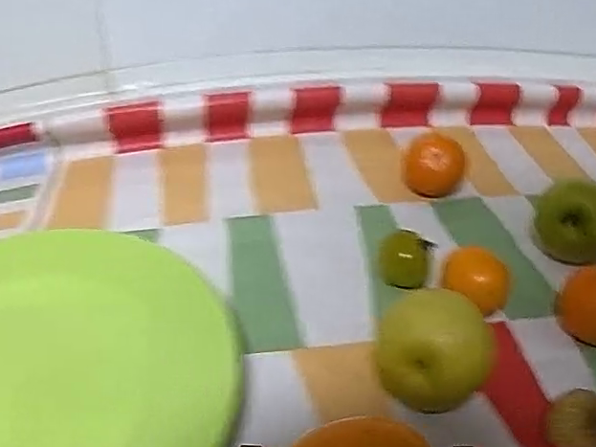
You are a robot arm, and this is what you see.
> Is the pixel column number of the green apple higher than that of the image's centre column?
yes
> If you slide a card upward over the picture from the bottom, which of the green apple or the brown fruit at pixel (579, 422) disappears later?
the green apple
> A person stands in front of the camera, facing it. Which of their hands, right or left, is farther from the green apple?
right
